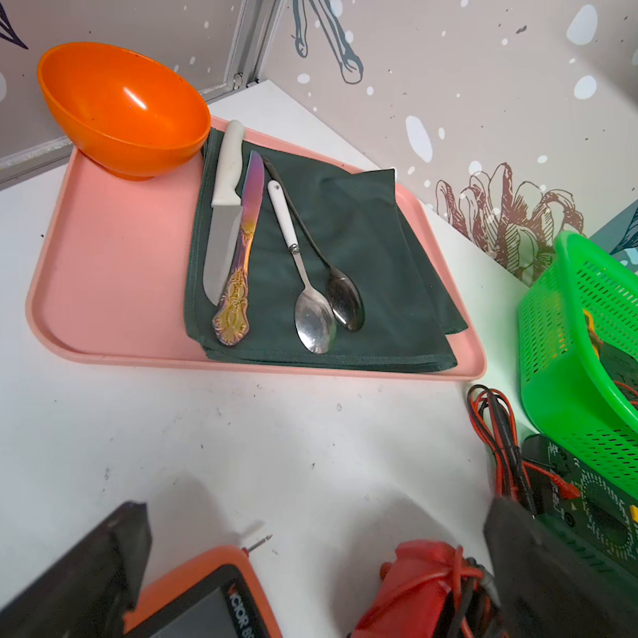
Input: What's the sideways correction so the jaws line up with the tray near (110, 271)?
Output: Left: 14.2 centimetres
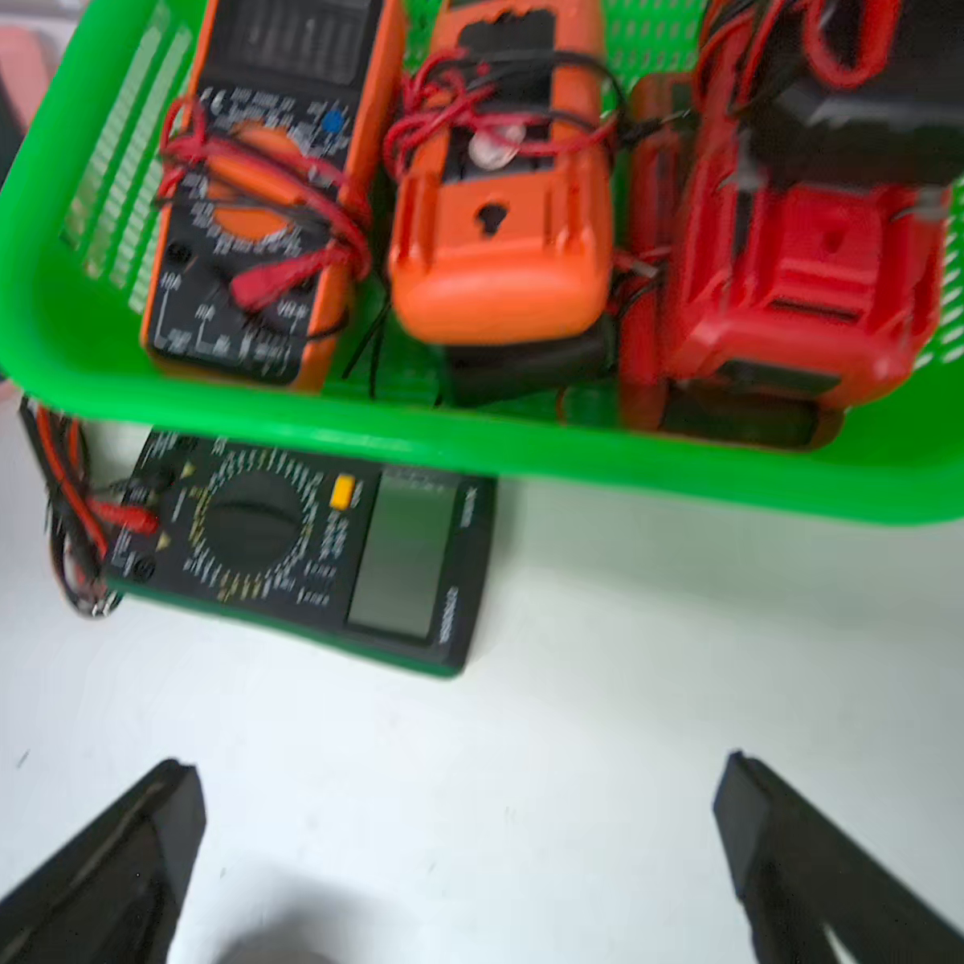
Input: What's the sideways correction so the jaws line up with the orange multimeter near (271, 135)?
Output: Left: 7.5 centimetres
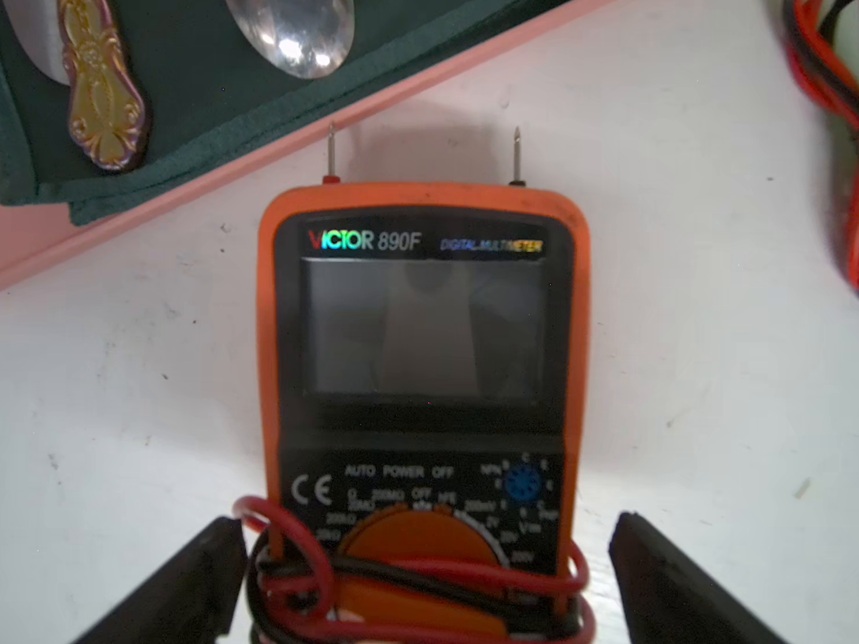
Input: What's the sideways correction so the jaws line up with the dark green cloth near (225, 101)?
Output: Left: 6.7 centimetres
